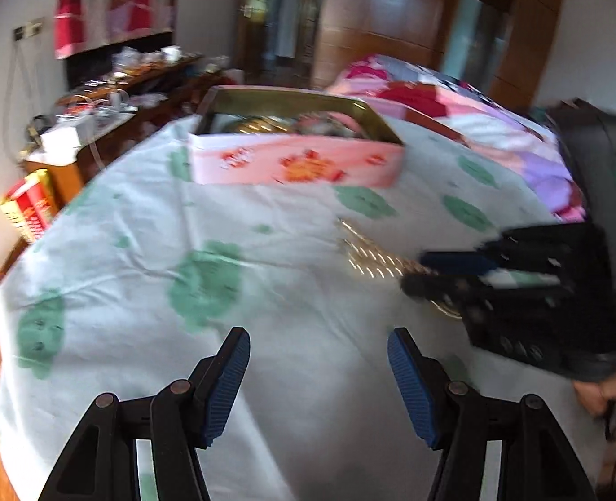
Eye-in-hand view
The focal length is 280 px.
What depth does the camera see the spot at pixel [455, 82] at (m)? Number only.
1.339
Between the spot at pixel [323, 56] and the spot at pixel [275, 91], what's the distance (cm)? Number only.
290.9
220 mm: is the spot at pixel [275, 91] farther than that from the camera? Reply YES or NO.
YES
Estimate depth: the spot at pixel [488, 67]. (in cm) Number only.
206.9
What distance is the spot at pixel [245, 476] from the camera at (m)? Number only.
0.086
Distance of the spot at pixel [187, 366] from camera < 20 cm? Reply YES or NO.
YES
